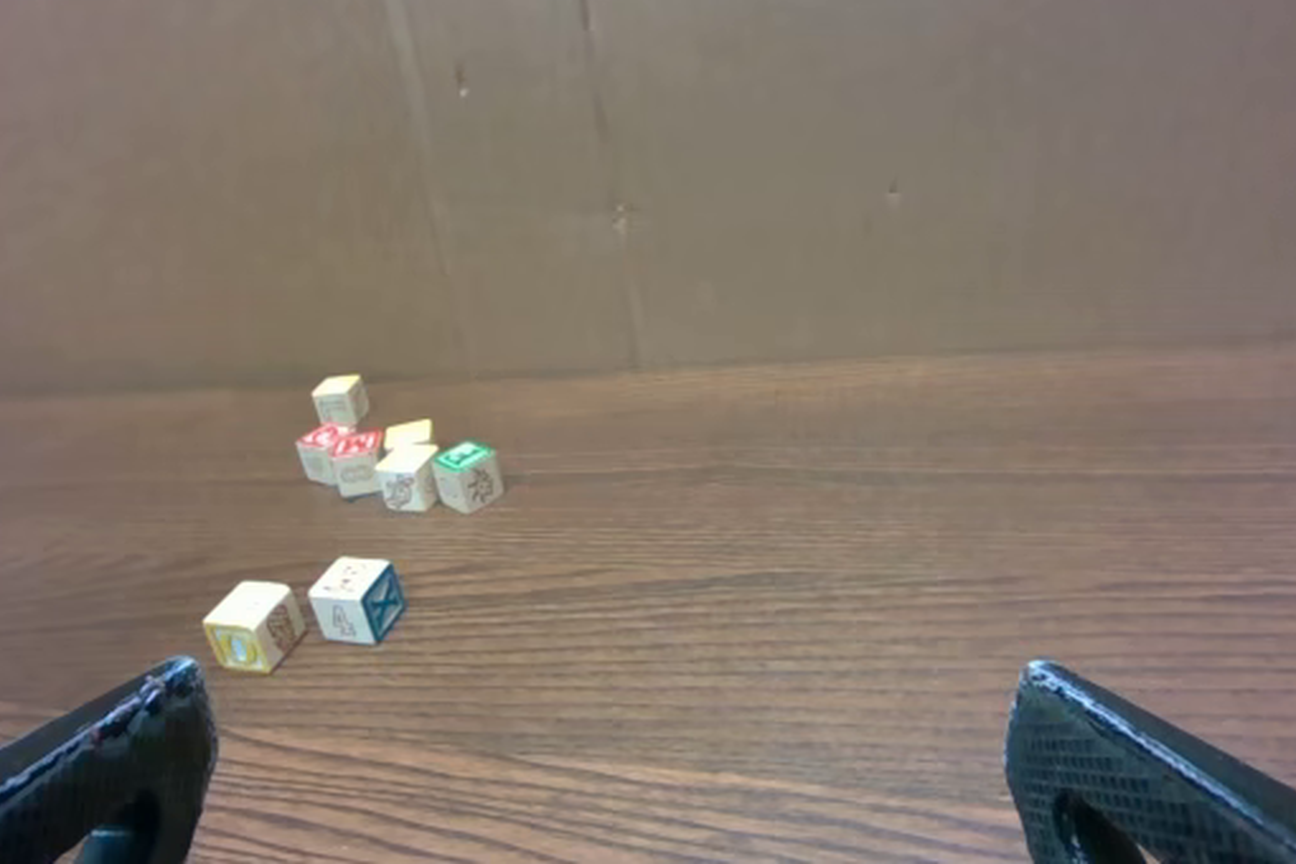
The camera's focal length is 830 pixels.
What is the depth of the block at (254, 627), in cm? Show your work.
True size ≈ 4.8 cm
Edge pixels: (220, 662), (290, 592)
Size in the image = √((290 - 220)² + (662 - 592)²) = 99 px
Distance from the camera = focal length · true size / size in the image = 830 · 4.8 / 99 = 40.2 cm
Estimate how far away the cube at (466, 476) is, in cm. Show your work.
True size ≈ 4.0 cm
Edge pixels: (438, 491), (497, 462)
Size in the image = √((497 - 438)² + (491 - 462)²) = 66 px
Distance from the camera = focal length · true size / size in the image = 830 · 4.0 / 66 = 50.3 cm
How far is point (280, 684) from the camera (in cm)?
38.6
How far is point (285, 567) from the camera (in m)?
0.476
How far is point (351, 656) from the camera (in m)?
0.395
